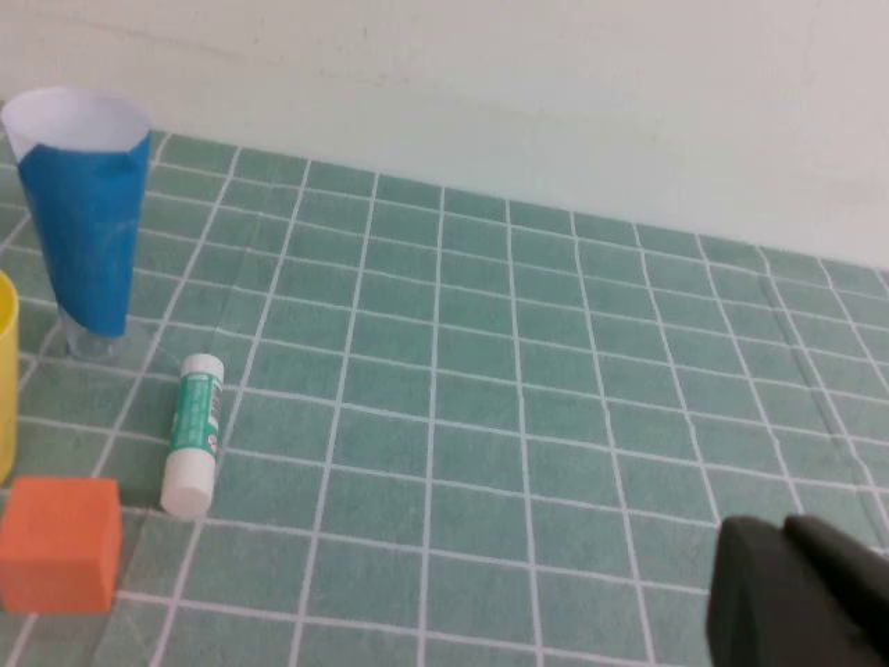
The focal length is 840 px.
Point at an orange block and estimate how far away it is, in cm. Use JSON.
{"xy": [63, 524], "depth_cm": 29.5}
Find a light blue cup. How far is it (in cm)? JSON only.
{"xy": [78, 142], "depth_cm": 35.0}
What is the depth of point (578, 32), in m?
0.546
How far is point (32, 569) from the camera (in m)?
0.286
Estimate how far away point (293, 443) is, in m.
0.393
